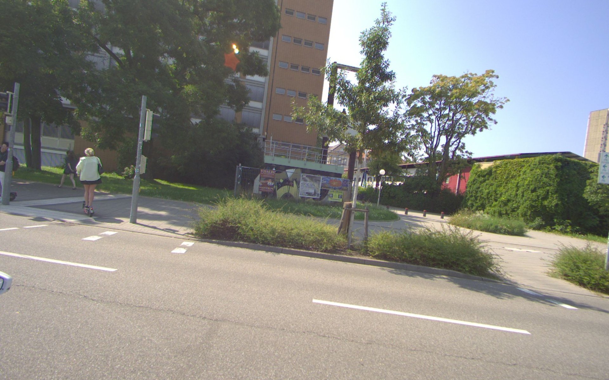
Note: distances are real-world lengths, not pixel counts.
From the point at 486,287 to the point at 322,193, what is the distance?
12.1m

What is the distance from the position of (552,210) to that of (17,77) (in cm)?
3537

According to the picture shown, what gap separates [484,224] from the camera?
60.5 ft

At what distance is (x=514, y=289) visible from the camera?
22.5ft

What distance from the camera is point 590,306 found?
634cm

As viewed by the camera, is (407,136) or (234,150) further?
(234,150)

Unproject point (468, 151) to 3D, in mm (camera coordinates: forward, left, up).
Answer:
(41392, -21532, 6033)

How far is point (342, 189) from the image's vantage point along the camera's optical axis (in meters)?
18.0

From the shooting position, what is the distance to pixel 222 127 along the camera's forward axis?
753 inches

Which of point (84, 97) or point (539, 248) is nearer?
point (539, 248)

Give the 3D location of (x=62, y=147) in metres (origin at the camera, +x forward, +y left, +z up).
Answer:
(29.12, 22.65, 4.59)

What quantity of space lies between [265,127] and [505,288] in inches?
1611

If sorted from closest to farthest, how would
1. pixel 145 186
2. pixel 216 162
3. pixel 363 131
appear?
pixel 363 131
pixel 145 186
pixel 216 162

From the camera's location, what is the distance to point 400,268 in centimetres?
743

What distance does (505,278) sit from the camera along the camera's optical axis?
778cm

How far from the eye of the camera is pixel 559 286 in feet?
25.3

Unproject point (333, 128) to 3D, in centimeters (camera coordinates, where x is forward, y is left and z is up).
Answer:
(792, -69, 171)

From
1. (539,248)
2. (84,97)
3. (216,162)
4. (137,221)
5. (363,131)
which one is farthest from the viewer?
(216,162)

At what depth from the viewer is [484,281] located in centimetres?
729

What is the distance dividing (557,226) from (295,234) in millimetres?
25424

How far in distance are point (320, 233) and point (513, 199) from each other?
86.9ft

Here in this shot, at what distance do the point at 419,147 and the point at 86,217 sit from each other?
9674 mm

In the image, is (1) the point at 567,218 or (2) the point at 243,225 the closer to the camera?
(2) the point at 243,225
